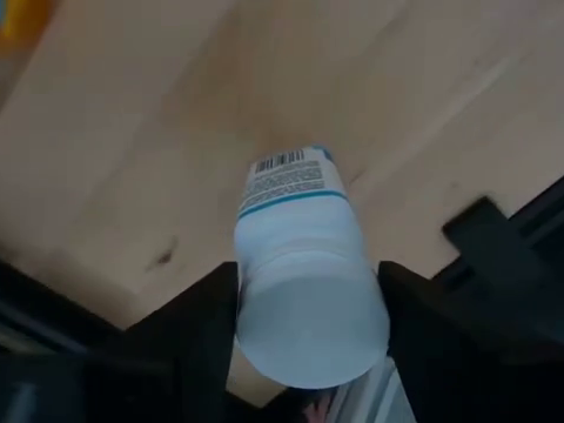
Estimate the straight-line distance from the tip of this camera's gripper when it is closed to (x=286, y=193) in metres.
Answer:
0.026

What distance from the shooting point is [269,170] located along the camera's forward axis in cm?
12.4

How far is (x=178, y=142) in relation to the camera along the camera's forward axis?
17.6 cm

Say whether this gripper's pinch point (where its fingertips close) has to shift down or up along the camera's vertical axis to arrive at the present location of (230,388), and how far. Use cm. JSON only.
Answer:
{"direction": "down", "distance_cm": 9.3}

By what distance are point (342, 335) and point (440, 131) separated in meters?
0.125

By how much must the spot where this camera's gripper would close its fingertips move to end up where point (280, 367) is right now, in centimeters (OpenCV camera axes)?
(-0.9, 1.7, -1.9)

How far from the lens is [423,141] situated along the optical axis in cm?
17.9

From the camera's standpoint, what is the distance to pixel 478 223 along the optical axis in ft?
0.621

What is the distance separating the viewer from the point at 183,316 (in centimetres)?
7.0

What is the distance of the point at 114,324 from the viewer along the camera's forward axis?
22.0cm

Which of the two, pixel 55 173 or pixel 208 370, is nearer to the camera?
pixel 208 370

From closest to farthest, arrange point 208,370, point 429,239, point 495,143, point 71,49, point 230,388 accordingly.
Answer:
point 208,370
point 71,49
point 495,143
point 429,239
point 230,388

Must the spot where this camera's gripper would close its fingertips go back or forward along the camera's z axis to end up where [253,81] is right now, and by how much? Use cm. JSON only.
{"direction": "forward", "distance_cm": 5.4}

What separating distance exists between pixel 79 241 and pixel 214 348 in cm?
15.3

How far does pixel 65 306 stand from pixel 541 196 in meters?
0.249

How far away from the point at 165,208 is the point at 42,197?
0.200 ft

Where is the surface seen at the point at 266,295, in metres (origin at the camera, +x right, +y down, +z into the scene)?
(-0.004, 0.019, 0.086)

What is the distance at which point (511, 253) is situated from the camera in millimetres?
195

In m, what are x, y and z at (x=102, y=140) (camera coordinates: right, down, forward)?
(-0.083, -0.033, 0.175)

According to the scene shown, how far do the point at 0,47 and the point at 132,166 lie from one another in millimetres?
67

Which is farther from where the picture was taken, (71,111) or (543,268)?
(543,268)

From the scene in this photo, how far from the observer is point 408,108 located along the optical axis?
0.562ft

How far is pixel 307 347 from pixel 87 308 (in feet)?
0.573

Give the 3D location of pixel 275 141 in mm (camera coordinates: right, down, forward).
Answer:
(-3, -32, 176)

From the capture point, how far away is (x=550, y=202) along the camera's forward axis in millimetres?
185

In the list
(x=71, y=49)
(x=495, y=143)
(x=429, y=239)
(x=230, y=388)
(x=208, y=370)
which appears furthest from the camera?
(x=230, y=388)

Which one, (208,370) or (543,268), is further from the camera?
(543,268)
